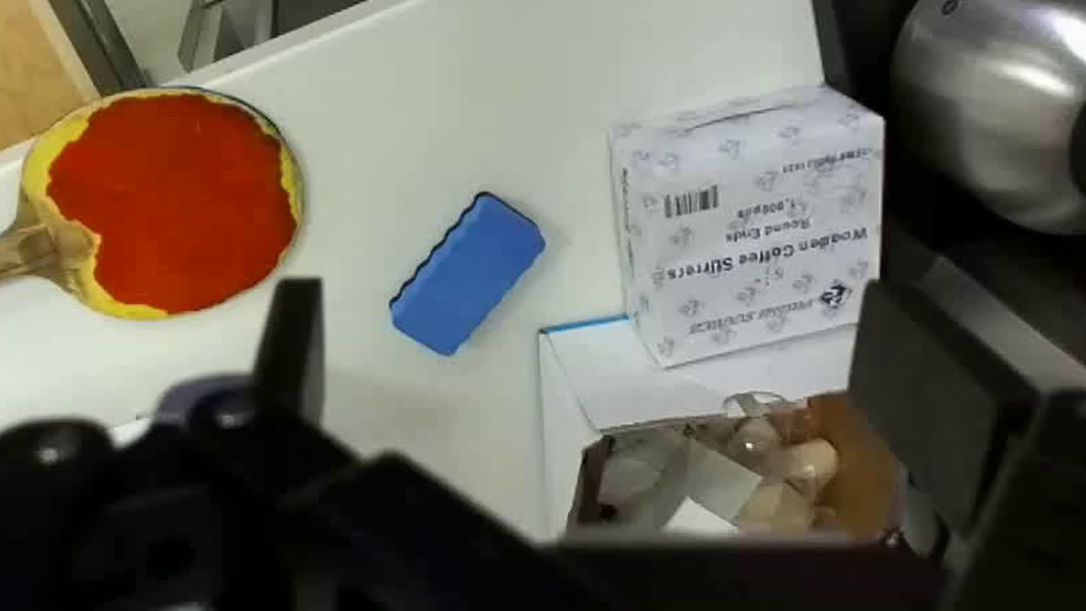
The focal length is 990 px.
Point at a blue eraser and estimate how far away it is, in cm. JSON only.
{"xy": [468, 272], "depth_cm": 66.2}
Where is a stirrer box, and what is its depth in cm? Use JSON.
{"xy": [759, 229], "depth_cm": 61.5}
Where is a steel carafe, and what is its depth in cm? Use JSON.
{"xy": [1027, 77], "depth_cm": 56.2}
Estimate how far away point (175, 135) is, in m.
0.59
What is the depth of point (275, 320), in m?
0.14
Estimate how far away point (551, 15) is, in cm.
60.6
